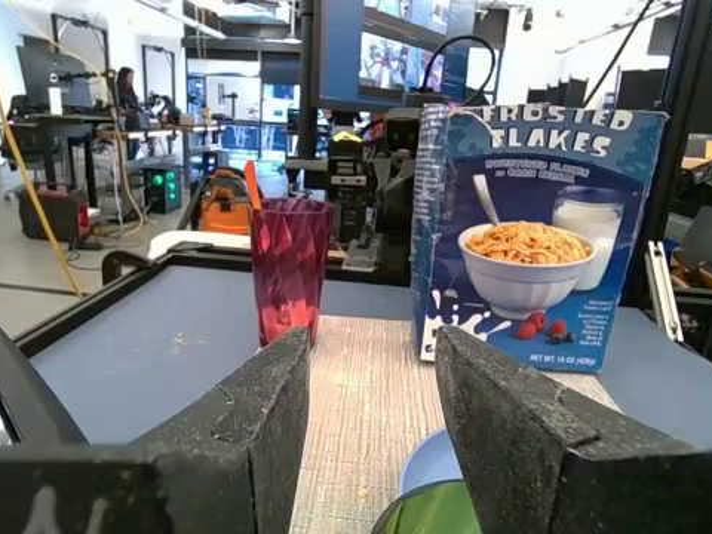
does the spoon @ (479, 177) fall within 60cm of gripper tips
Yes.
